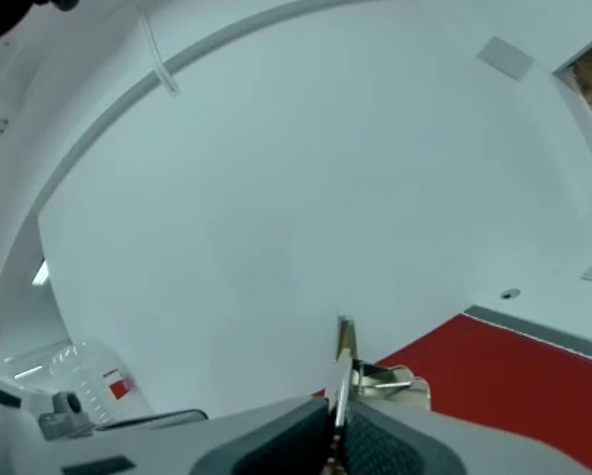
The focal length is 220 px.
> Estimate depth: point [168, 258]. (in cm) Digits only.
74.4
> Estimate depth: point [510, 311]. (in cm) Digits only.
43.0
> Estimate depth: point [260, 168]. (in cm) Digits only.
74.1
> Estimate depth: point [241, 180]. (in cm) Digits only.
74.4
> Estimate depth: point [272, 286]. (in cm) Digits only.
68.7
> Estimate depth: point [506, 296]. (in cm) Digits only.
50.4
